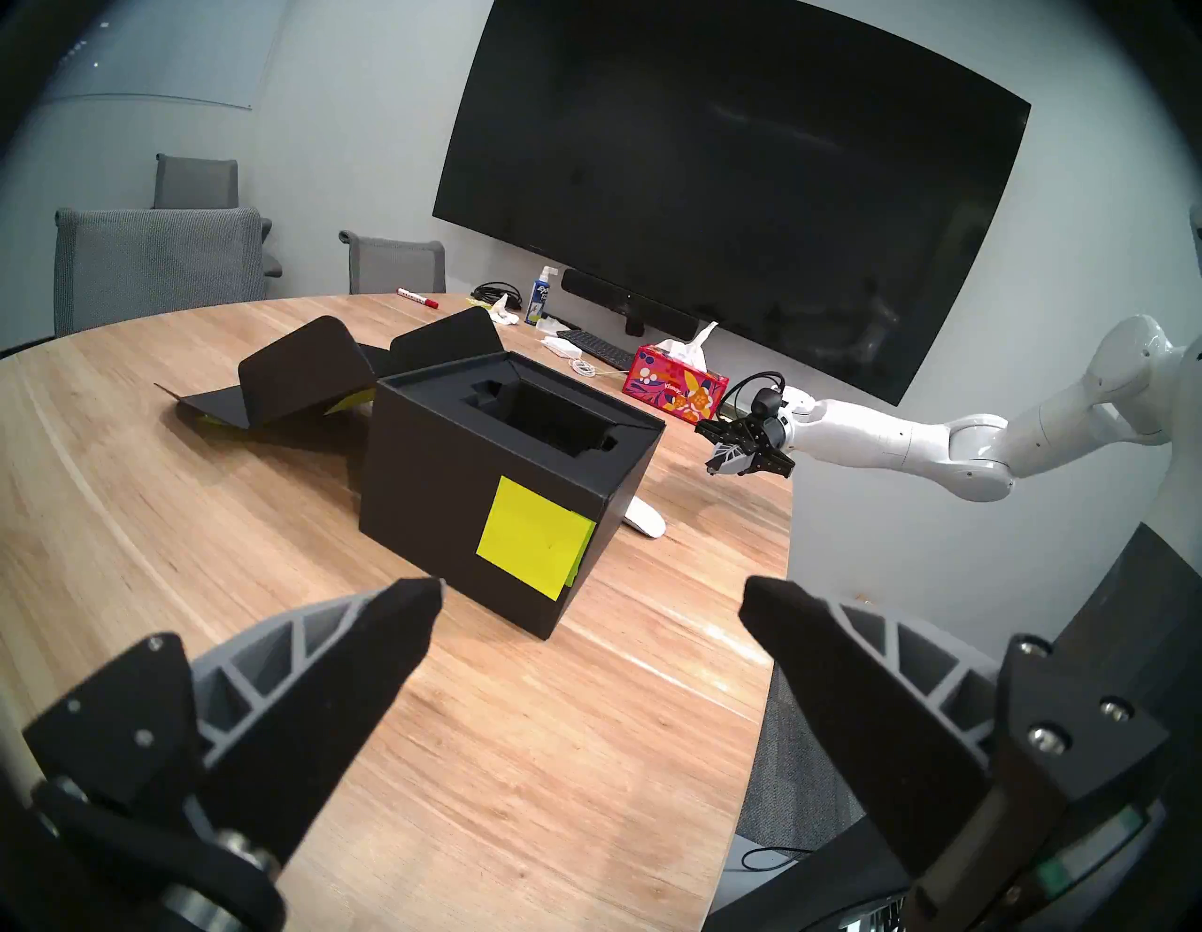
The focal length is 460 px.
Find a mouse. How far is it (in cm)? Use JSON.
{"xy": [644, 519], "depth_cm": 59.5}
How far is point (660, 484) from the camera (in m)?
0.737
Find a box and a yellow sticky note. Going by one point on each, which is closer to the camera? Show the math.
Box: pixel (690, 393), depth ≈ 107.8 cm
Yellow sticky note: pixel (532, 539), depth ≈ 34.9 cm
Depths: 34.9 < 107.8
Answer: yellow sticky note
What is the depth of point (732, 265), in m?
1.290
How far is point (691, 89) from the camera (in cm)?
117.3
